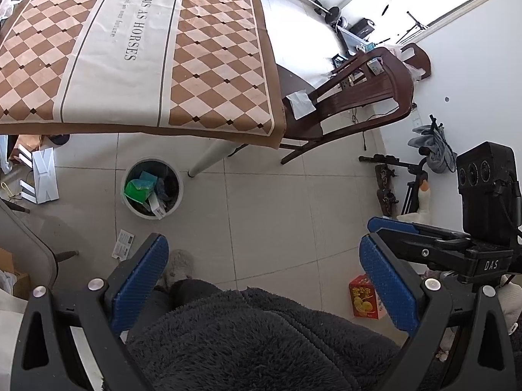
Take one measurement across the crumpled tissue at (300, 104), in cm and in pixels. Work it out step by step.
Physical size ~ 12.8 cm
Edge pixels: (294, 92), (306, 115)
Apparent size = sqrt((306 - 294)**2 + (115 - 92)**2) = 26 px
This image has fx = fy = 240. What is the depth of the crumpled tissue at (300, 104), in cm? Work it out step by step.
Depth = focal length * physical size / apparent size = 240 * 12.8 / 26 = 118.2 cm
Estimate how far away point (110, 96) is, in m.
0.38
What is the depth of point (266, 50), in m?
0.65
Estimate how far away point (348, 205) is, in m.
1.68
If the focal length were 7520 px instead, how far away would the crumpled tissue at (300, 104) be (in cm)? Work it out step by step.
Depth = focal length * physical size / apparent size = 7520 * 12.8 / 26 = 3702.2 cm
